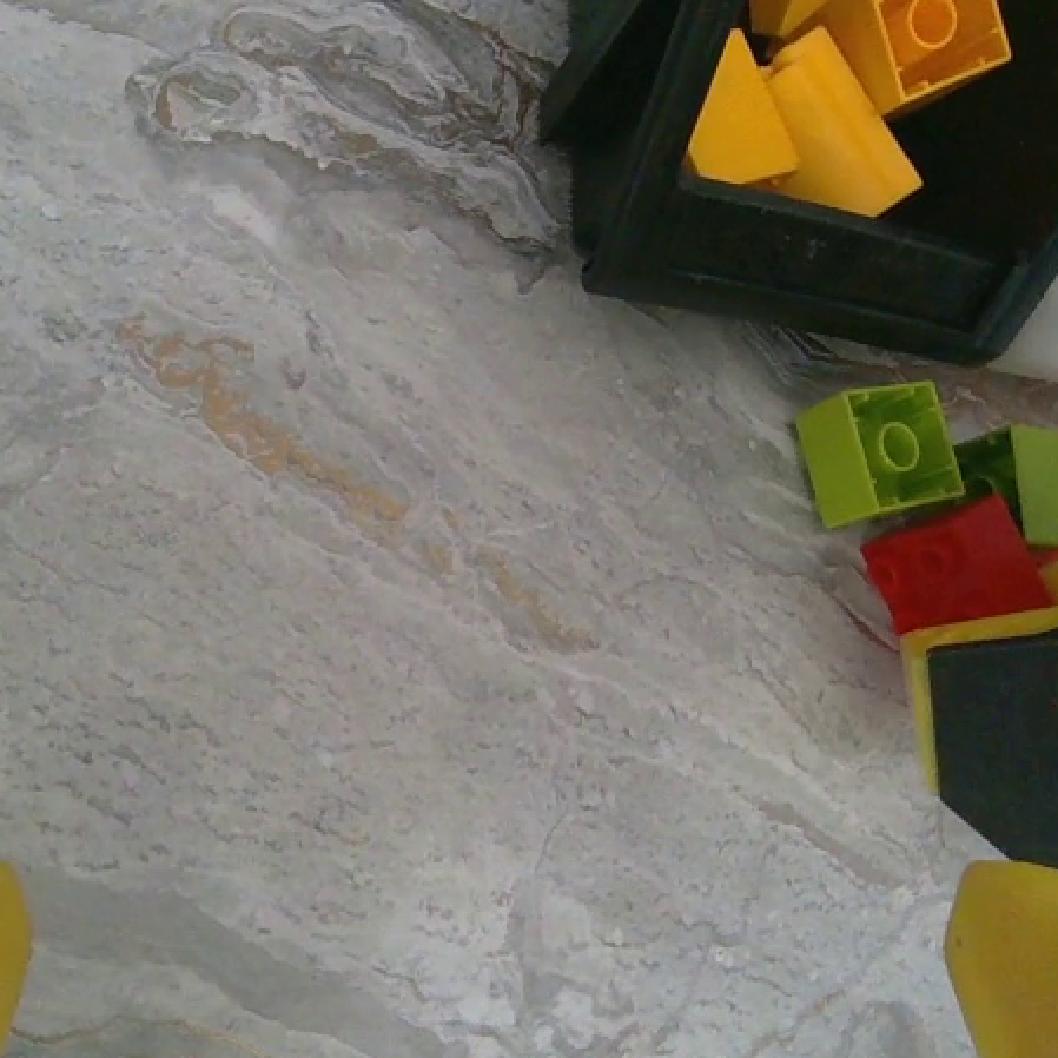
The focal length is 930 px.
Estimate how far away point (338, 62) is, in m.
0.222
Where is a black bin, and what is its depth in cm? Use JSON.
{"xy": [1023, 151], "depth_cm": 22.8}
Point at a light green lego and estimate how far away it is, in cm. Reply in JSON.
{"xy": [877, 448], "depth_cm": 23.2}
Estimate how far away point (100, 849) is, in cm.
17.3
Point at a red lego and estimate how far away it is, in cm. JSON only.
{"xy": [962, 566], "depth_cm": 22.6}
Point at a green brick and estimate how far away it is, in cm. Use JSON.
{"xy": [1019, 460], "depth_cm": 23.5}
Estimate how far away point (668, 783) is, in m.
0.218
